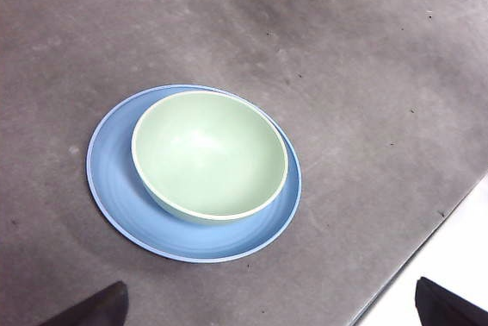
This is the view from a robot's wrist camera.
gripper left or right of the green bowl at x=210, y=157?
right
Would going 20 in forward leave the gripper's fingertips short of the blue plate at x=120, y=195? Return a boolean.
false
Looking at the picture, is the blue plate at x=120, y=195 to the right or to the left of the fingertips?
left
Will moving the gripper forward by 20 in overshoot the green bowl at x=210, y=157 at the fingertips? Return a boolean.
true
